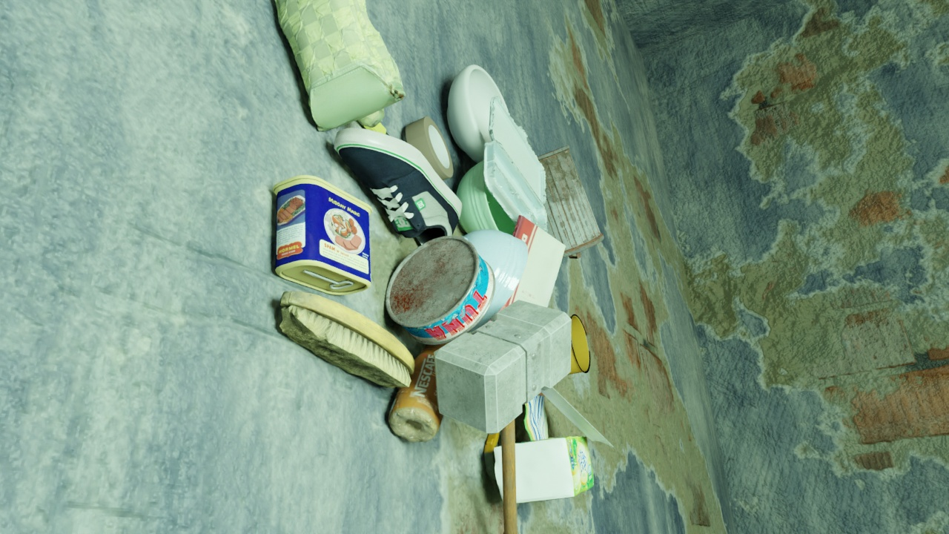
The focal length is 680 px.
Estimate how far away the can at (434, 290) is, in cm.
82.1
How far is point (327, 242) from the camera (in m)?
0.679
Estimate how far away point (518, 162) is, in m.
1.071
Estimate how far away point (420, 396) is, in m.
0.791
